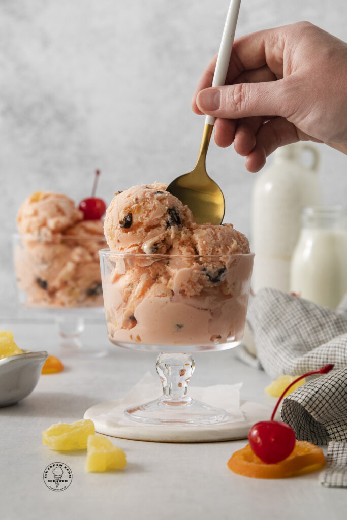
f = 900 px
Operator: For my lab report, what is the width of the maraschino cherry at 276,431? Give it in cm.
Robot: That'd be about 2.2 cm.
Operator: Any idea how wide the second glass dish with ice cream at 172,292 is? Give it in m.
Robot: Something like 0.090 m.
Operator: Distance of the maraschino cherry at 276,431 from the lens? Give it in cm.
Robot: About 50.4 cm.
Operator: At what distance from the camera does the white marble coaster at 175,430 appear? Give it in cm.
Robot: Around 55.4 cm.
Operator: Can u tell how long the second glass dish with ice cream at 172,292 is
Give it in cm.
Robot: About 14.9 cm, I think.
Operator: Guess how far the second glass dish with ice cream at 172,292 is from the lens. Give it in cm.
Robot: Roughly 54.4 cm.
